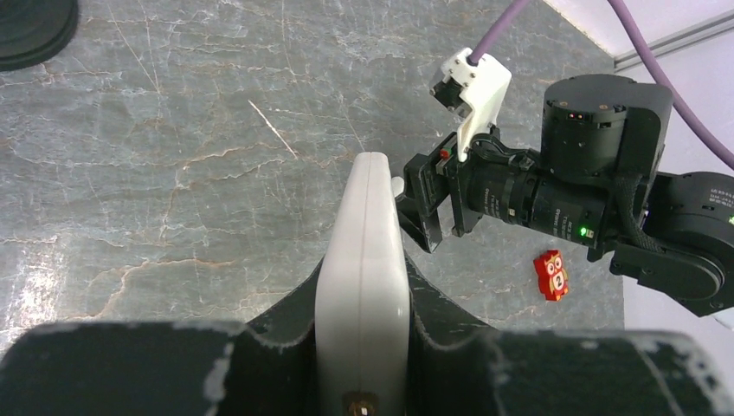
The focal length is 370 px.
Prompt: What is the true length of the red owl-faced block @ (550, 274), not its size in pixels, in cm?
Response: 7.8 centimeters

Prompt: Along the viewing direction, how far away is the slim white plastic remote control @ (367, 217), in cm?
Response: 10.1 centimeters

Prompt: How far back from the lens is the red owl-faced block @ (550, 274), in cm?
Response: 56.2 centimeters

